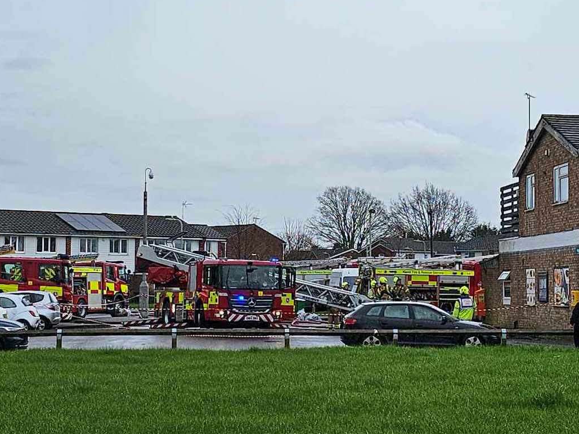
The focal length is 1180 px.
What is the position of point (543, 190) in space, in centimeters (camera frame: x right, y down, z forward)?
(770, -79, 3545)

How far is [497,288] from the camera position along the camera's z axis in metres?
40.3

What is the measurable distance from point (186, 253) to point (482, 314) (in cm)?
1257

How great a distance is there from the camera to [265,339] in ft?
104

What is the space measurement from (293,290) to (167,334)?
17.0ft

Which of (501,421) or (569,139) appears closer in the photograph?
(501,421)

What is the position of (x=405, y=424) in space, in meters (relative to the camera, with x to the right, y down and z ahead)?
(1.21, 2.17, 12.32)

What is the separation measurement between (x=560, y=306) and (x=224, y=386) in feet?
63.3

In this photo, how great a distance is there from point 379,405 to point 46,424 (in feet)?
12.8

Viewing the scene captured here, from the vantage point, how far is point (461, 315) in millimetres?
40294

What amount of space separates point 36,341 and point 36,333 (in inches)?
234

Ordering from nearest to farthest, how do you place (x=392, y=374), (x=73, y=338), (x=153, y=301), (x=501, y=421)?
(x=501, y=421) → (x=392, y=374) → (x=73, y=338) → (x=153, y=301)

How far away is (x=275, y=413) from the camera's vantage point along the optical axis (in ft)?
43.6

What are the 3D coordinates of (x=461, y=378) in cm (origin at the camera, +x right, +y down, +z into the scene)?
(249, 233, 1699)

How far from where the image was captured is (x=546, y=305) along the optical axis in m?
34.6

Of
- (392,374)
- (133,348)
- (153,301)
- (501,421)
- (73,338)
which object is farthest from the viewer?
(153,301)

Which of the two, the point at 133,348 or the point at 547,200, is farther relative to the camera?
the point at 547,200

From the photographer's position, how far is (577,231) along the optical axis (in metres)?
32.1

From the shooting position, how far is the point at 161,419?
12.7 m

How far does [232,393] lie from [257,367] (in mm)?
3875

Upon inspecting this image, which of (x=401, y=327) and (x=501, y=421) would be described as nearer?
(x=501, y=421)

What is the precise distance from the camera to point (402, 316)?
27852 millimetres

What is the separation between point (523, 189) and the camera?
37735 millimetres
